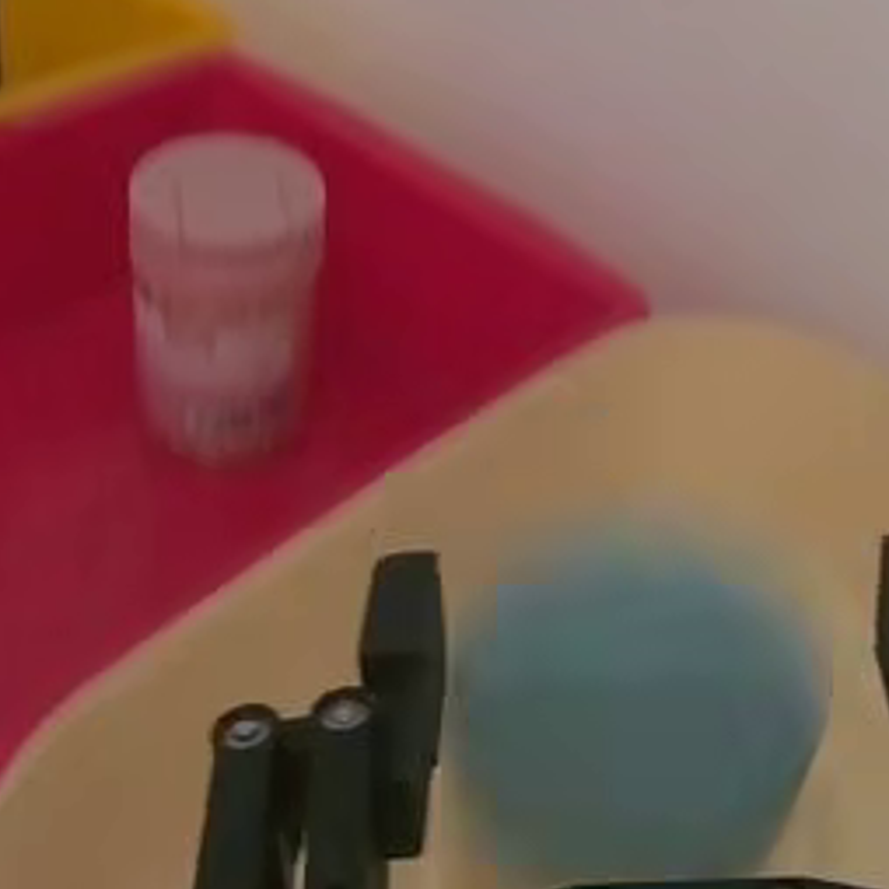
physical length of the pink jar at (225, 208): 9 centimeters
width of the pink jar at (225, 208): 4 centimeters
